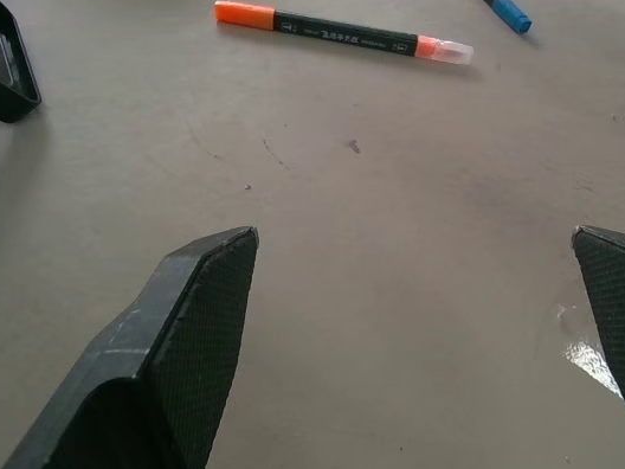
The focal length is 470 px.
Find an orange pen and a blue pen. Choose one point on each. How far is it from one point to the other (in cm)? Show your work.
Orange pen: at (230, 12), depth ≈ 22.8 cm
Blue pen: at (503, 6), depth ≈ 28.4 cm
Difference in the image plane ≈ 15.3 cm
Depth difference = 28.4 - 22.8 = 5.6 cm
Straight-line distance = √(difference in the image plane² + depth difference²) = √(15.3² + 5.6²) = 16.3 cm
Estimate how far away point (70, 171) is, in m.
0.160
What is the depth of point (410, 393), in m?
0.133
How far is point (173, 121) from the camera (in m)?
0.185
